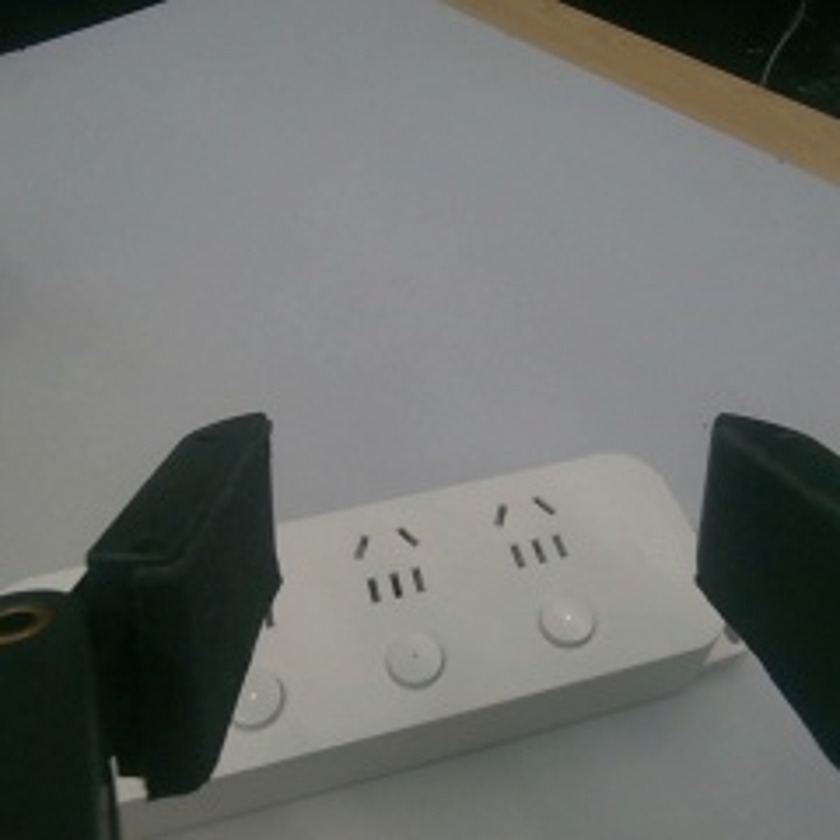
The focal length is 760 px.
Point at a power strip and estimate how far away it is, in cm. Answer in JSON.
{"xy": [491, 610], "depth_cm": 20.5}
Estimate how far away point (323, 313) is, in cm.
32.5
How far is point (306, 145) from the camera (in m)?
0.407
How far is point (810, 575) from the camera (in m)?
0.079
